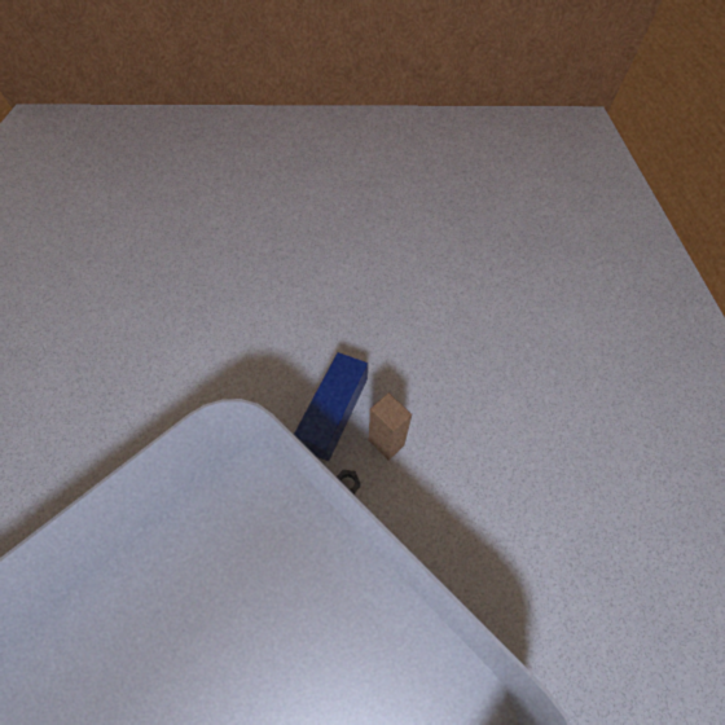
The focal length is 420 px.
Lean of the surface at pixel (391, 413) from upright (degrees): 90
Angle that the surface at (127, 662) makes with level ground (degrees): 0
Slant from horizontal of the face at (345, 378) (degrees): 0
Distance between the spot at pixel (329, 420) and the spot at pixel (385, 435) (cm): 5.1
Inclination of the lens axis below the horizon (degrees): 58
